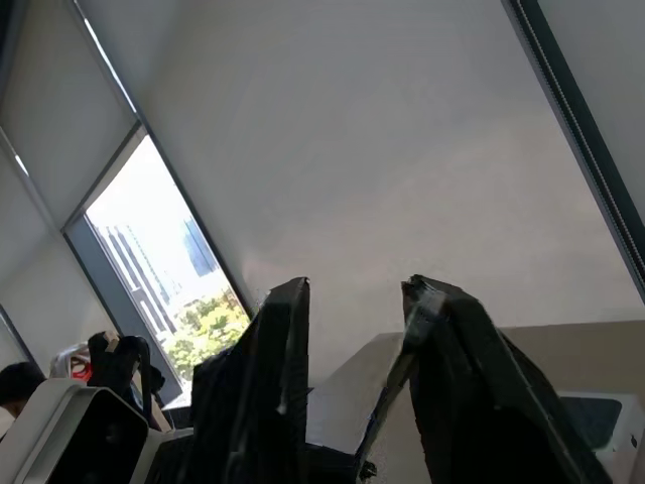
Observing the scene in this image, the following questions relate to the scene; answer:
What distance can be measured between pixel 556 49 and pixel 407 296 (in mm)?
743

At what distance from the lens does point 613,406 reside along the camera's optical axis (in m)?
0.361

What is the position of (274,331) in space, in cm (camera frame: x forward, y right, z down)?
(6.9, -0.7, 1.6)

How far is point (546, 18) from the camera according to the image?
636 mm

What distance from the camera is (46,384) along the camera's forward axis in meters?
0.141

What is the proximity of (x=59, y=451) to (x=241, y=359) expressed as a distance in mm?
106

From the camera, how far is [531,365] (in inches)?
2.65

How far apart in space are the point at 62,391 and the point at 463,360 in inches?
5.54

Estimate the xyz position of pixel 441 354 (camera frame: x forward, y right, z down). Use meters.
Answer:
(0.069, 0.022, 0.020)

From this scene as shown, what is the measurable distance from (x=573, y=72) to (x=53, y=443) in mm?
795

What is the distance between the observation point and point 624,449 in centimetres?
33.4

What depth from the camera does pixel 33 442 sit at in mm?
126

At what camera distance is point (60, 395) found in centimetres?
14.0

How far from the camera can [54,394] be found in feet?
0.457

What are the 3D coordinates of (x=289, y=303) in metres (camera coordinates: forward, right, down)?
(0.076, -0.005, 0.012)

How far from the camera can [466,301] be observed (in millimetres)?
76
